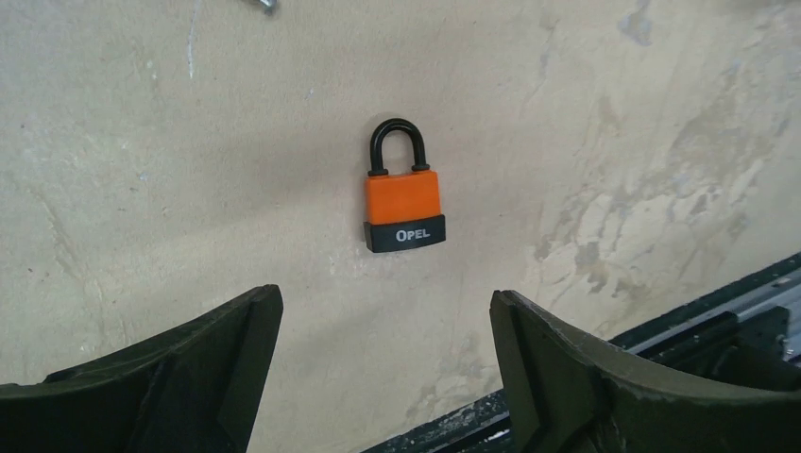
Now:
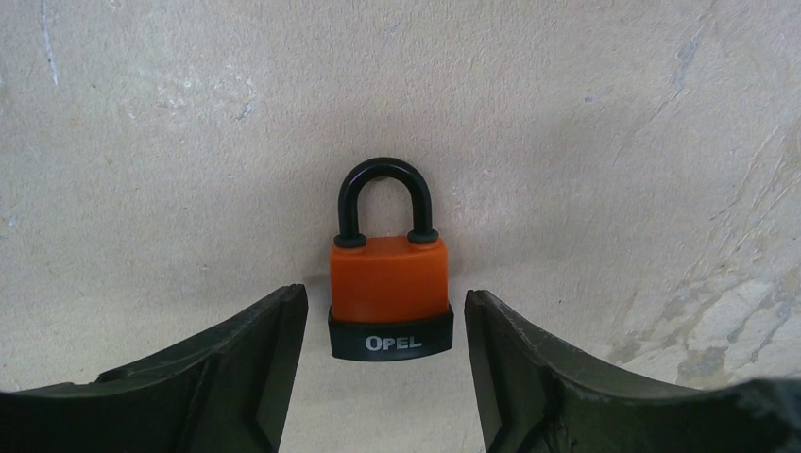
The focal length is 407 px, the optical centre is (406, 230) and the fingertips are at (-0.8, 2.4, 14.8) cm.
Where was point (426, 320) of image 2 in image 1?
[431, 218]
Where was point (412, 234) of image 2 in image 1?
[415, 166]
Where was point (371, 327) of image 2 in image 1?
[398, 224]
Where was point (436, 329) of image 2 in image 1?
[438, 225]
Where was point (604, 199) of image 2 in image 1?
[515, 144]
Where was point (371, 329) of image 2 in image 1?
[399, 226]
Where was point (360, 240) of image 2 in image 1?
[384, 170]
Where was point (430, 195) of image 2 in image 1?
[423, 140]
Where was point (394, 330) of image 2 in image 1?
[413, 225]
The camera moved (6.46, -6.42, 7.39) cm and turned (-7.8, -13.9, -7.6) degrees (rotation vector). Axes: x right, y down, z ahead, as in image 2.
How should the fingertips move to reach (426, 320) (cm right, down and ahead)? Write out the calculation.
Same point in image 1: (431, 218)
Lens distortion: small
Corrected for the turn = (431, 218) rotated by (7.8, 13.9, 7.6) degrees = (540, 170)
Shift in y = 170 - 320 = -150 px
Pixels from centre = 170 - 230 = -60 px
Depth = (focal length × move down - pixels from centre × move ahead) / shift = (407 × (-6.42) - (-60) × 7.39) / (-150) = (-2612.94 - (-443.4)) / (-150) = -2169.54 / (-150) = 14.5 cm
Right of the camera = (x - centre x) × depth / focal length = (426 - 406) × 14.5 / 407 = 0.7 cm
Down from the camera = (y - centre y) × depth / focal length = (320 - 230) × 14.5 / 407 = 3.2 cm
From the fingertips = (right, down, depth) - fingertips = (0.7, 3.2, 14.5) - (-0.8, 2.4, 14.8) = (1.5, 0.8, -0.3) cm
Would closing now pinch that exact spot? yes
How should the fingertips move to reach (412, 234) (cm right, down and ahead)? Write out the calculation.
Same point in image 1: (415, 166)
Lens distortion: small
Corrected for the turn = (415, 166) rotated by (7.8, 13.9, 7.6) degrees = (531, 113)
Shift in y = 113 - 234 = -121 px
Pixels from centre = 113 - 230 = -117 px
Depth = (focal length × move down - pixels from centre × move ahead) / shift = (407 × (-6.42) - (-117) × 7.39) / (-121) = (-2612.94 - (-864.63)) / (-121) = -1748.31 / (-121) = 14.4 cm
Right of the camera = (x - centre x) × depth / focal length = (412 - 406) × 14.4 / 407 = 0.2 cm
Down from the camera = (y - centre y) × depth / focal length = (234 - 230) × 14.4 / 407 = 0.1 cm
From the fingertips = (right, down, depth) - fingertips = (0.2, 0.1, 14.4) - (-0.8, 2.4, 14.8) = (1.0, -2.3, -0.4) cm
Would closing now pinch that exact spot? no
